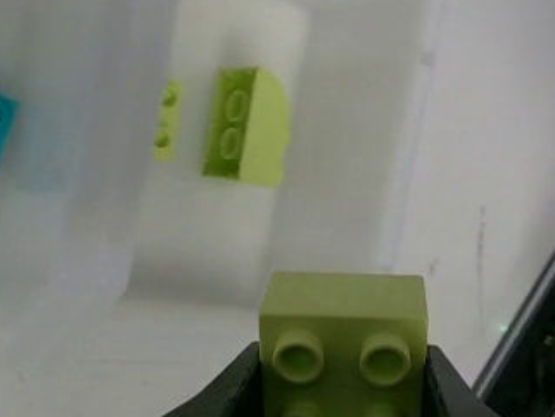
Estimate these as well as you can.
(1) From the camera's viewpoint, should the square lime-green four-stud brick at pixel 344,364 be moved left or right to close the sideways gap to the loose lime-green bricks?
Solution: left
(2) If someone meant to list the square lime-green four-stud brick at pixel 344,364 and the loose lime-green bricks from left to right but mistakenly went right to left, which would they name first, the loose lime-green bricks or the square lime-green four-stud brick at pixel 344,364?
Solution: the square lime-green four-stud brick
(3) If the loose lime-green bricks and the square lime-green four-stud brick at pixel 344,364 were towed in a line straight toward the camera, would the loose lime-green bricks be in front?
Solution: no
